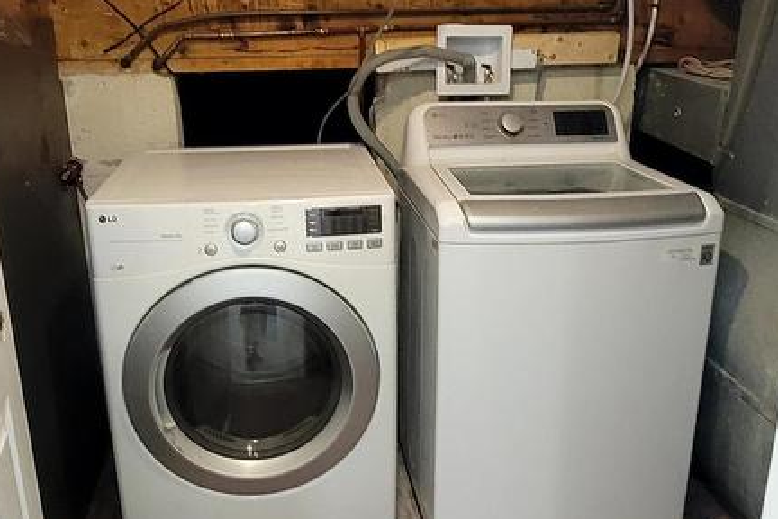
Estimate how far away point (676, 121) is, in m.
2.217
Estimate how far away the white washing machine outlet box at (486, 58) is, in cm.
229.9
